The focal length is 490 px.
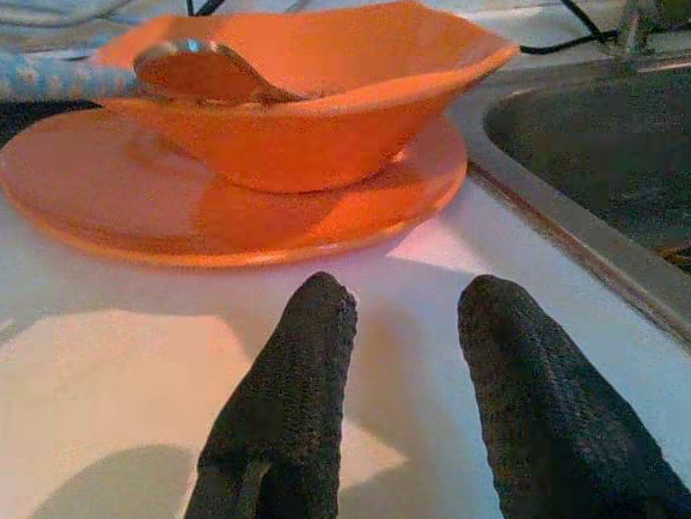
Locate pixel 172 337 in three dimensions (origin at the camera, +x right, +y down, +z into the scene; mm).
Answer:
(-51, 23, 146)

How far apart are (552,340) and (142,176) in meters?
0.20

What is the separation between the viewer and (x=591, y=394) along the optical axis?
63mm

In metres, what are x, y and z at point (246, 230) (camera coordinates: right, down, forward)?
(-0.037, -0.011, 0.186)

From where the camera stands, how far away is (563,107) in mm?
369

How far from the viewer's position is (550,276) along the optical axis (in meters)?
0.17

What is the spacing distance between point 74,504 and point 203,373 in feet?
0.13

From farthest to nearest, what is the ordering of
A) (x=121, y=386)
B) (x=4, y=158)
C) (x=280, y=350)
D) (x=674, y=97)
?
(x=674, y=97)
(x=4, y=158)
(x=121, y=386)
(x=280, y=350)

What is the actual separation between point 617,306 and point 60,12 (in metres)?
0.37

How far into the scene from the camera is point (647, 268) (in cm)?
16.6

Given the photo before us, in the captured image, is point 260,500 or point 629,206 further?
point 629,206

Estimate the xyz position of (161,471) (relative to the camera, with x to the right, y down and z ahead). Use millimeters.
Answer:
(-42, 49, 112)

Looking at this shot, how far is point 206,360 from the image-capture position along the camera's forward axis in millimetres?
139

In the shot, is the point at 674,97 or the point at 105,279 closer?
the point at 105,279

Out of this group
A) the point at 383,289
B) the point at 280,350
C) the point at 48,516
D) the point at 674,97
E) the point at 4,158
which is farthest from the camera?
the point at 674,97

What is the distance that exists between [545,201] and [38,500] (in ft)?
0.66

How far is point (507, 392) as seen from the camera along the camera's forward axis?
72mm

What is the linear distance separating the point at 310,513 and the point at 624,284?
14.4 cm

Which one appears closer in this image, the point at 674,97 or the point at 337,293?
the point at 337,293

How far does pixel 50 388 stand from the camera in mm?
134

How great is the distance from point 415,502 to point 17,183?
0.19m

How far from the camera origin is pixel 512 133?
0.35 metres

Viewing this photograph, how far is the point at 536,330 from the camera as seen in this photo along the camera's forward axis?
73mm
